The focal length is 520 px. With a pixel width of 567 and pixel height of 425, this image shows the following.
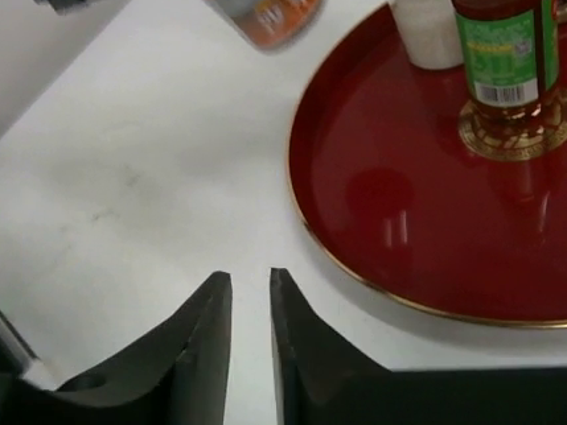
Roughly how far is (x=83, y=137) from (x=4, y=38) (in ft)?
0.791

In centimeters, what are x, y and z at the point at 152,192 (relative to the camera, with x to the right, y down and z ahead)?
(-11.5, -1.8, 45.2)

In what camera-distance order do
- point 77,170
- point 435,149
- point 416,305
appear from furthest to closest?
1. point 77,170
2. point 435,149
3. point 416,305

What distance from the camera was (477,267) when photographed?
0.289 metres

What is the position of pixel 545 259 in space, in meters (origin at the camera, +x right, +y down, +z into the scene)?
(0.138, 0.025, 0.276)

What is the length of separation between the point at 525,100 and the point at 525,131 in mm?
20

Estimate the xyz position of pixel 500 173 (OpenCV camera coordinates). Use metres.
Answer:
(0.131, -0.024, 0.317)

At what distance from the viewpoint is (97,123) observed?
56.0 cm

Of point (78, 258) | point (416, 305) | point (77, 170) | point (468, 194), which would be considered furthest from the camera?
point (77, 170)

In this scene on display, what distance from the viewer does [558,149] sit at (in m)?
0.310

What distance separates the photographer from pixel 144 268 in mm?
403

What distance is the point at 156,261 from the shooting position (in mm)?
403

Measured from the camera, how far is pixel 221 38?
0.548 metres

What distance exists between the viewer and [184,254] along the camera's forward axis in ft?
1.295

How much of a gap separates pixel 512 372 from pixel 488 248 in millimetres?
277

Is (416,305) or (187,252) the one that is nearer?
(416,305)

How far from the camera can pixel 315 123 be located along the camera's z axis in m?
0.399

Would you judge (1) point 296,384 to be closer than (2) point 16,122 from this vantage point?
Yes

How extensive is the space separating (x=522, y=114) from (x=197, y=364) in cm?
30.1

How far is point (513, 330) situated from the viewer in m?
0.266

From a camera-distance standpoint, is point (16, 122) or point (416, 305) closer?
point (416, 305)

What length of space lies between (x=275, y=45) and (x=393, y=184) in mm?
118

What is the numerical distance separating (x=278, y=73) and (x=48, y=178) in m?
0.268
